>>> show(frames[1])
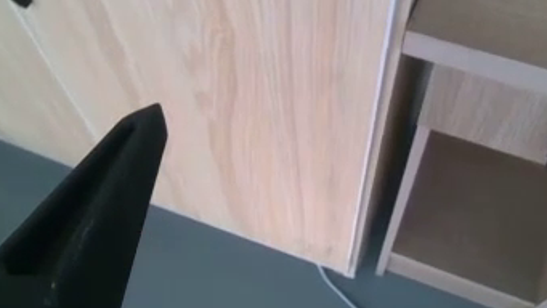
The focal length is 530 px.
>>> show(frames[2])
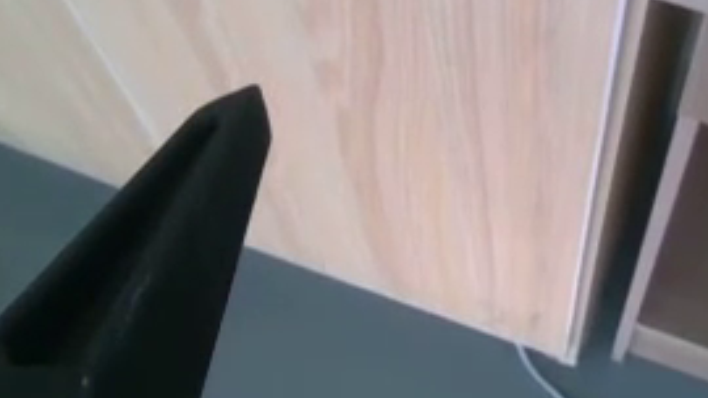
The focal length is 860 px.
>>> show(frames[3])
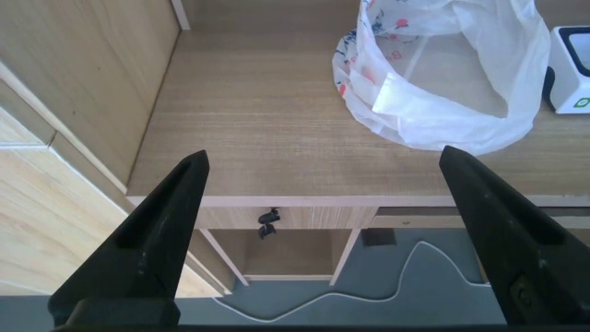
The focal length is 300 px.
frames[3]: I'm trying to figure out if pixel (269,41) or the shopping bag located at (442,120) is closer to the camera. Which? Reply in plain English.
Out of pixel (269,41) and the shopping bag located at (442,120), closest to the camera is the shopping bag located at (442,120).

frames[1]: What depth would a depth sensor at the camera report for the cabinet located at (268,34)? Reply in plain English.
From the lens, the cabinet located at (268,34) is about 47.0 centimeters away.

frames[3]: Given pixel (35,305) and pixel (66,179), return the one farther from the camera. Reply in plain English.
Of pixel (35,305) and pixel (66,179), the more distant from the viewpoint is pixel (35,305).

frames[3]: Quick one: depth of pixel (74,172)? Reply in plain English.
Pixel (74,172) appears at a camera distance of 29.3 centimeters.

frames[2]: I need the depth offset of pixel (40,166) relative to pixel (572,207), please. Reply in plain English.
Taking pixel (572,207) as the reference, pixel (40,166) is farther away by 74.7 centimeters.

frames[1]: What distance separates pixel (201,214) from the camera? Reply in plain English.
The range from the camera to pixel (201,214) is 98.1 centimeters.

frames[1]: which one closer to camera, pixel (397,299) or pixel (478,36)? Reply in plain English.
Of pixel (397,299) and pixel (478,36), nearest the camera position is pixel (478,36).

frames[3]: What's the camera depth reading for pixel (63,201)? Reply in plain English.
From the lens, pixel (63,201) is about 34.3 centimeters away.

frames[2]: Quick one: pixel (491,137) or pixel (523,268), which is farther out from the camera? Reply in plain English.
Given pixel (523,268) and pixel (491,137), the farther one from the lens is pixel (523,268).

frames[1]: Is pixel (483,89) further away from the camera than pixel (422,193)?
nope

